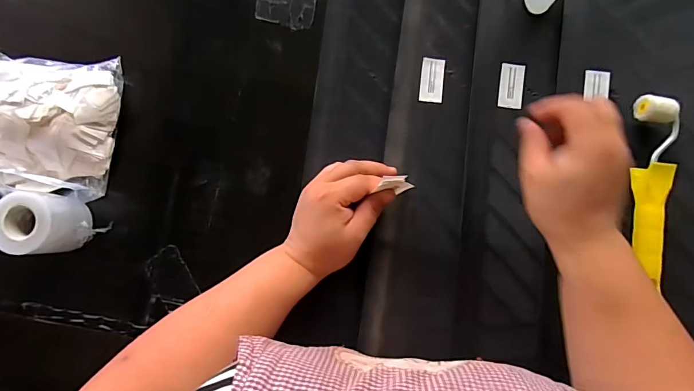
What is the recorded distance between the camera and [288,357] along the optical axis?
0.282 metres

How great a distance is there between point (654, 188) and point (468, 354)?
9.79 inches

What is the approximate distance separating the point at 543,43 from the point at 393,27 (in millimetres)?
171

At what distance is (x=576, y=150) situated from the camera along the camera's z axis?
12.64 inches

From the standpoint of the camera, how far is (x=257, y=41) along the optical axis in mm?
480

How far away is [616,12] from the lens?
44.9cm

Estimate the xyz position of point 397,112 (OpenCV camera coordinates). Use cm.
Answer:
(5.7, -9.4, 45.3)

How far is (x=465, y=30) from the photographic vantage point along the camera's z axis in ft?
1.503

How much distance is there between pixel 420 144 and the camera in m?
0.450

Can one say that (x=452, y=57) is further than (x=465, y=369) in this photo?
Yes

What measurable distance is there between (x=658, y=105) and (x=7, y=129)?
0.688 metres

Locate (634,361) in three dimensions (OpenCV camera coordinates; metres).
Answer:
(0.220, 0.127, 0.304)

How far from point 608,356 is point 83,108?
56.0cm

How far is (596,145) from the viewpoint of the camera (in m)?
0.313

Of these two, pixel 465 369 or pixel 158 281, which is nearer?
pixel 465 369

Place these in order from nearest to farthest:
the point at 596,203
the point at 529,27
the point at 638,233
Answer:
the point at 596,203, the point at 638,233, the point at 529,27

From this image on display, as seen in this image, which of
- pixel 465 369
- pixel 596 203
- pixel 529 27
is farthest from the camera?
pixel 529 27

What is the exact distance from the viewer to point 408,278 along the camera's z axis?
42.7 cm

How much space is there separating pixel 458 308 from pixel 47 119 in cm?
48.9

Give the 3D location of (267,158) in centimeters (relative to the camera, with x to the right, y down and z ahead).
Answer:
(-9.3, -4.3, 46.4)

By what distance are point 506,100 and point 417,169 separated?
0.419 ft

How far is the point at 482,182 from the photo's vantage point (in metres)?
0.437

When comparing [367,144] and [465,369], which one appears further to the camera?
[367,144]
